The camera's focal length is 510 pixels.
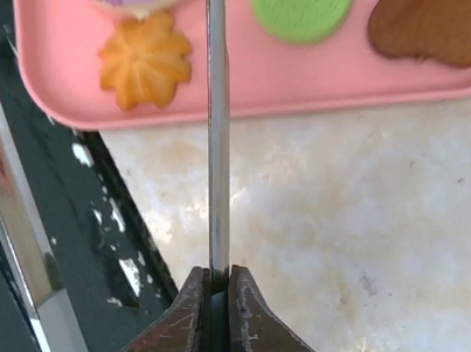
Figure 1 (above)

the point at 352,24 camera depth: 9 inches
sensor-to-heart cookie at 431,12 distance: 8 inches
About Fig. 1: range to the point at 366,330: 9 inches
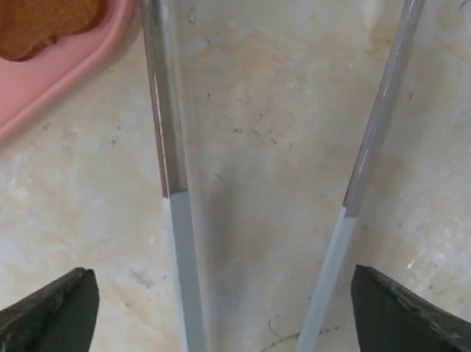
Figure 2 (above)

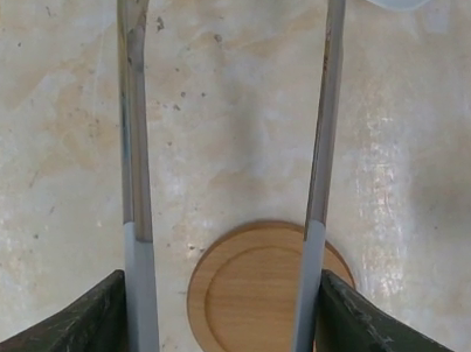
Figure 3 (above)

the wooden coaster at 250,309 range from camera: 10 inches
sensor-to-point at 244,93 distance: 10 inches
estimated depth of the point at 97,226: 11 inches
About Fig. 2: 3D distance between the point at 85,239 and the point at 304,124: 4 inches
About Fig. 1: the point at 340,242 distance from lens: 9 inches
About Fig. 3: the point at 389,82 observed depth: 10 inches
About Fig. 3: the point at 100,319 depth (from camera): 4 inches
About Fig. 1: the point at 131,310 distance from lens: 9 inches
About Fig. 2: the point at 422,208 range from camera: 7 inches
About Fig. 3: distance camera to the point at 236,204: 10 inches
